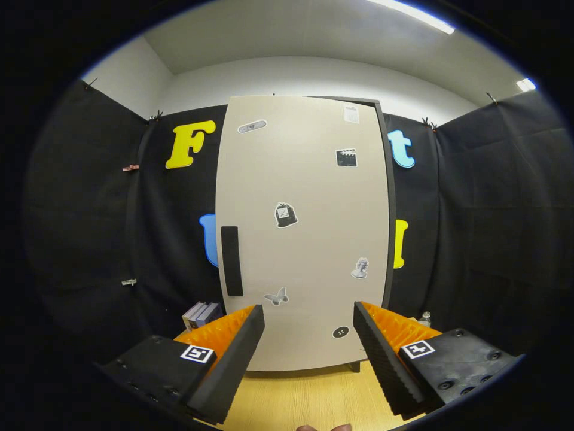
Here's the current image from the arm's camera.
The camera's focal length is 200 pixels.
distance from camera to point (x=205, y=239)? 84.0 centimeters
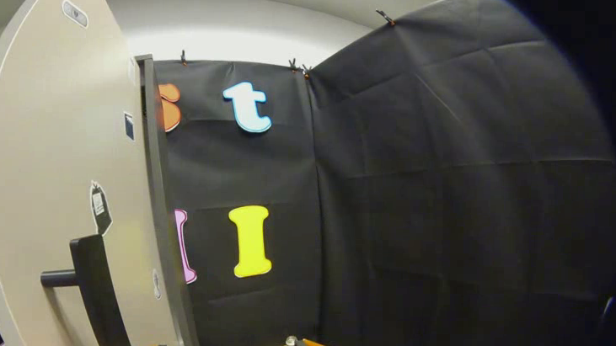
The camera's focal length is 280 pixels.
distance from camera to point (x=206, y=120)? 102.7 centimeters
